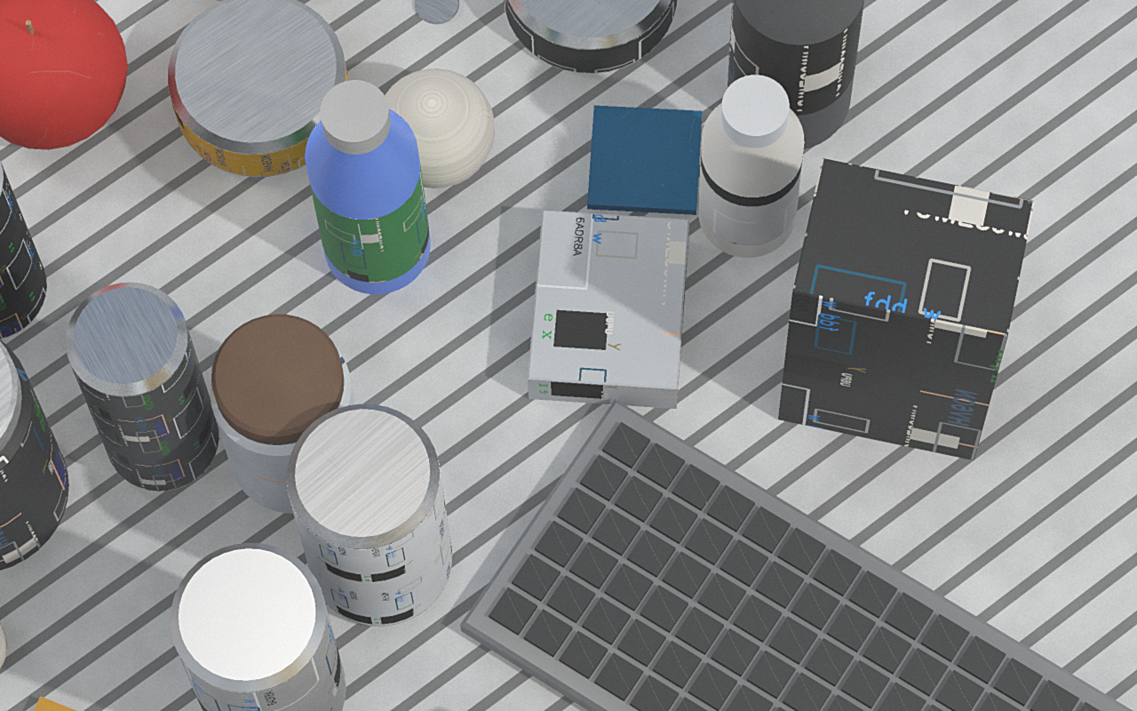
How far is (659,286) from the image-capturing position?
64.75 inches

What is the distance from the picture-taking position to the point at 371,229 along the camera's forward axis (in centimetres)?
160.3

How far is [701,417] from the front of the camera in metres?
1.650

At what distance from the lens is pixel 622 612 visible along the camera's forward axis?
1599 mm

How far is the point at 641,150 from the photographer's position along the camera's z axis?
5.557ft

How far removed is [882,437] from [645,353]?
11.7 centimetres

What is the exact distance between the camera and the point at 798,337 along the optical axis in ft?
5.077

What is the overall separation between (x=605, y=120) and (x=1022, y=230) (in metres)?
0.266

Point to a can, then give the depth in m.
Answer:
(257, 633), 1.489 m

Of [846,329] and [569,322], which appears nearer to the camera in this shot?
[846,329]

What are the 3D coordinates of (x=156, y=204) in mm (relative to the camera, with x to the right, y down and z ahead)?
(-198, -72, 1694)

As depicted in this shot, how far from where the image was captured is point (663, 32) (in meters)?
1.711

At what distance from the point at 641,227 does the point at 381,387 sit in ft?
0.470

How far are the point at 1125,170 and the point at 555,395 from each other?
0.975ft

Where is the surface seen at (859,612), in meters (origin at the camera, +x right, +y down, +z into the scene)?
(0.132, 0.116, 1.597)

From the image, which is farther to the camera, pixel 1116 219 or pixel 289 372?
pixel 1116 219

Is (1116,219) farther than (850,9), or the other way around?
(1116,219)

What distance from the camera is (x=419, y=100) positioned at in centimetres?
165.0
